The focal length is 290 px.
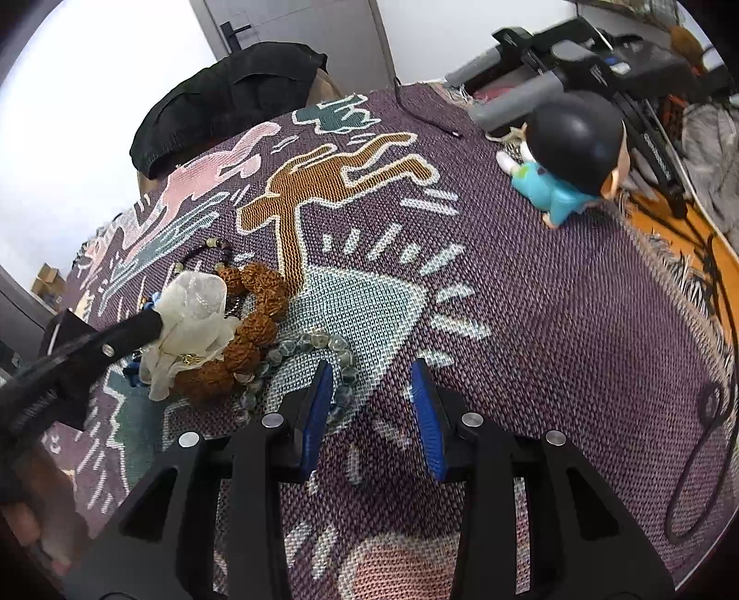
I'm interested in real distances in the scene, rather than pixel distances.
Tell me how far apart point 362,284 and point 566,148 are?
5.55 inches

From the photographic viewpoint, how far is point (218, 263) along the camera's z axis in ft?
0.669

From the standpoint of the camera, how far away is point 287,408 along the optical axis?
0.085 meters

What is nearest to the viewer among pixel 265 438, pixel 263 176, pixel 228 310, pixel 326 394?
pixel 265 438

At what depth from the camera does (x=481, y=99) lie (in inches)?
10.99

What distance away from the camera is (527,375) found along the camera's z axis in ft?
0.375

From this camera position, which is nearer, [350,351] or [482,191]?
[350,351]

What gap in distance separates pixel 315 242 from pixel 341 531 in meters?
0.177

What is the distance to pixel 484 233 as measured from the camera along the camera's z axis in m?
0.166

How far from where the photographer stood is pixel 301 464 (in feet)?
0.208

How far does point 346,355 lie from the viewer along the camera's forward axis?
14.0cm

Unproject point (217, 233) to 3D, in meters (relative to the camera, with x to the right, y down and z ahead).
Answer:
(-0.145, -0.059, 0.240)

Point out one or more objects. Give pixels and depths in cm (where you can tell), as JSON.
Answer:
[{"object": "chunky brown seed bracelet", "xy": [249, 333]}, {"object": "pouch", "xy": [194, 314], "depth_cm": 14.4}, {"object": "blue-shirted figurine", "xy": [568, 156], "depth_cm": 10.9}, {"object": "pale glass bead bracelet", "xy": [319, 344]}]

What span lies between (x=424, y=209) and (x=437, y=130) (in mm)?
128

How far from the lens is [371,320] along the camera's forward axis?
152mm

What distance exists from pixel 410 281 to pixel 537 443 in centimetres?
11.0

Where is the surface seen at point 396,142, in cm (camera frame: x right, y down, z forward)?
(2.6, -15.0, 25.0)

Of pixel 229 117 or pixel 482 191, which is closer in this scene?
pixel 482 191
